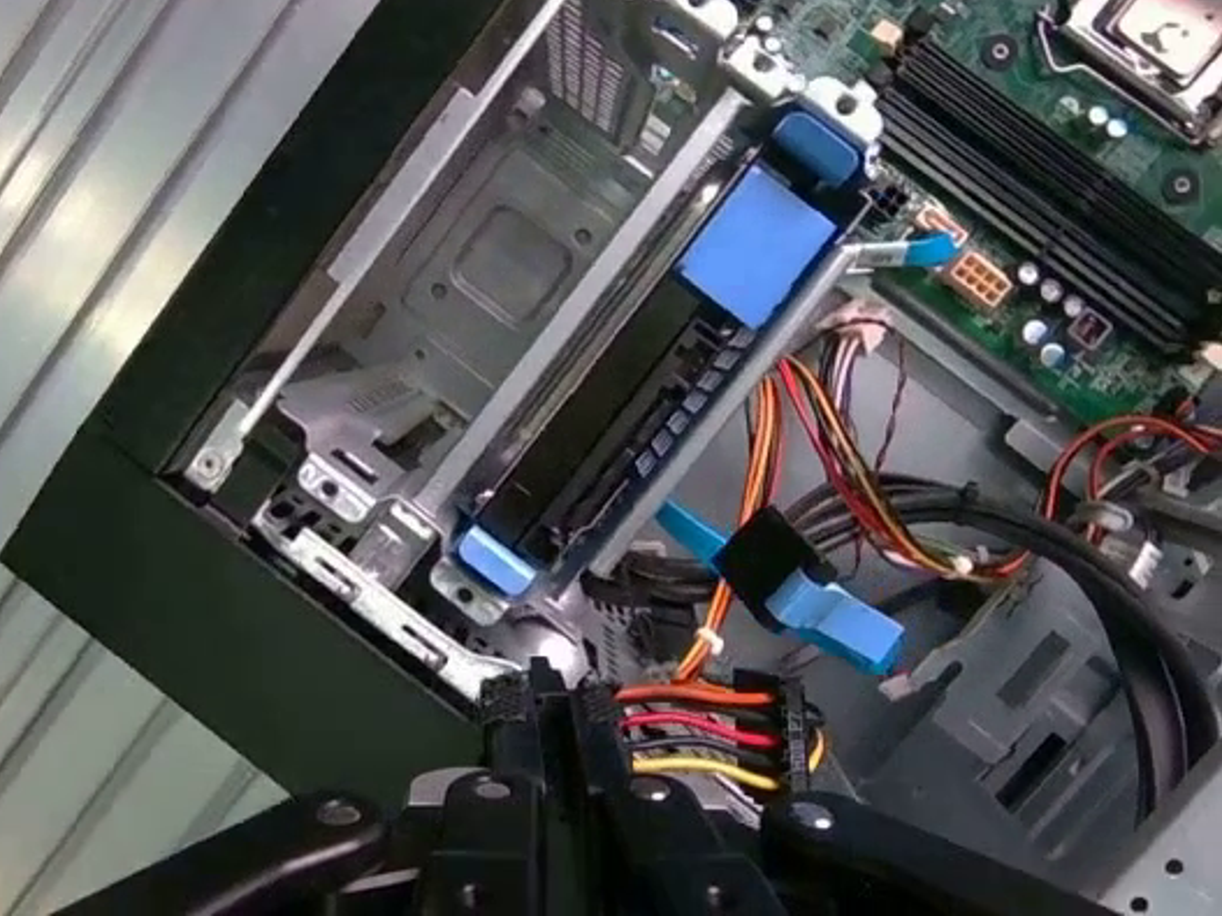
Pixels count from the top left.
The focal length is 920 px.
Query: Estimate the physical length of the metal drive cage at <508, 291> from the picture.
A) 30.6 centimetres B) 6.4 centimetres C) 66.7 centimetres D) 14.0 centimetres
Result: D)
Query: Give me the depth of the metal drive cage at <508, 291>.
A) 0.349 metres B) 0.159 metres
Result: A)
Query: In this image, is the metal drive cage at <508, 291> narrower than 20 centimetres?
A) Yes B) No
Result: A)
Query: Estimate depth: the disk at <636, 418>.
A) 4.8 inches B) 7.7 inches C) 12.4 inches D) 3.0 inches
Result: B)
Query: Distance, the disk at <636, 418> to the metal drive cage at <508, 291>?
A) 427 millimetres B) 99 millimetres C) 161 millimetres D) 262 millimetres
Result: C)
